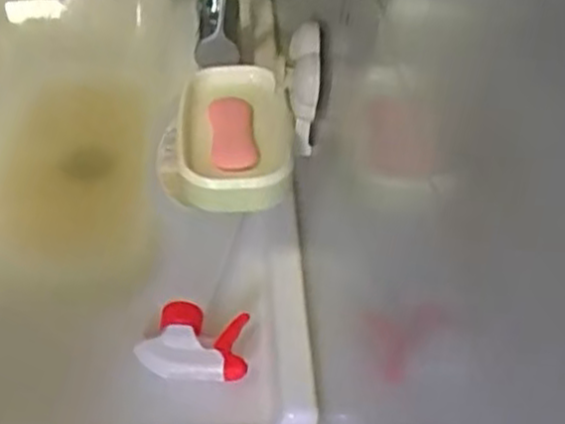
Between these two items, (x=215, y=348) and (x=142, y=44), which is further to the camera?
(x=142, y=44)

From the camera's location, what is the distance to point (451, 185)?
1.745 ft

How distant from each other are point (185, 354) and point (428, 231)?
0.648 ft

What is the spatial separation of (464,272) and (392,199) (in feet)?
0.242

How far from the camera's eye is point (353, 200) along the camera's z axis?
590 millimetres

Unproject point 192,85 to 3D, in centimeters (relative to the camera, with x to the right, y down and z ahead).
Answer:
(-7.1, -9.9, 61.7)

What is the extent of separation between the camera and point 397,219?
0.574 m

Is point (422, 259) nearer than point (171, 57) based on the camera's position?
Yes

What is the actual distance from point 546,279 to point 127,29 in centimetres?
65.9

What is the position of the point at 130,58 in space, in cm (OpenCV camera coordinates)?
(-19.8, -20.1, 101.7)

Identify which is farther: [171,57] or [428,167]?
[171,57]

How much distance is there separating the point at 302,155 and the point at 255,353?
0.157m

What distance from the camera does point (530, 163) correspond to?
1.602 ft

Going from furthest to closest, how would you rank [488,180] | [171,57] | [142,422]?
[171,57]
[142,422]
[488,180]

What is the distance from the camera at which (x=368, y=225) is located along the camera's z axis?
591 millimetres

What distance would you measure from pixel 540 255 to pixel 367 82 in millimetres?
218

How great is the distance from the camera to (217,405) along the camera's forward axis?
0.578 m

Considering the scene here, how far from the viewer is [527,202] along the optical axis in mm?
508

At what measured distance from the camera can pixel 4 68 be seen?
1.156 meters

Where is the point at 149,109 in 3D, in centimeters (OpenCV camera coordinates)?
(-16.8, -12.9, 98.2)

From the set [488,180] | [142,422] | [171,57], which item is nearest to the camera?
[488,180]

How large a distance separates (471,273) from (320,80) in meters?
0.173

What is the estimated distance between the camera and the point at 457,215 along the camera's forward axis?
0.545 m
